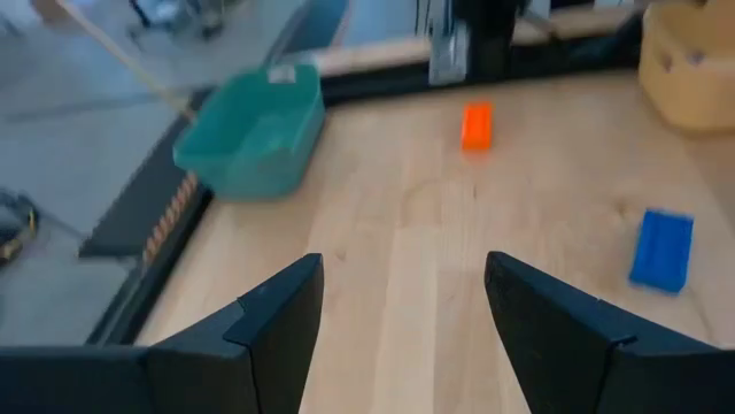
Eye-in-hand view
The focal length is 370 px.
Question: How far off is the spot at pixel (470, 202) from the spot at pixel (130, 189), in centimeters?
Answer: 228.6

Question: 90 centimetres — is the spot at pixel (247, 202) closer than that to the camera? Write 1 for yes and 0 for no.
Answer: 1

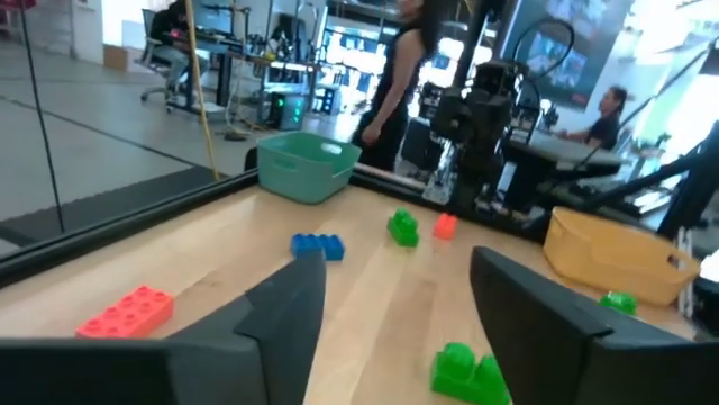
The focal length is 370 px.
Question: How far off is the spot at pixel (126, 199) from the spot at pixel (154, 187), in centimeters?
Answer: 26.6

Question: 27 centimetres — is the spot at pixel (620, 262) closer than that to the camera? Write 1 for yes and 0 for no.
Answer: 0

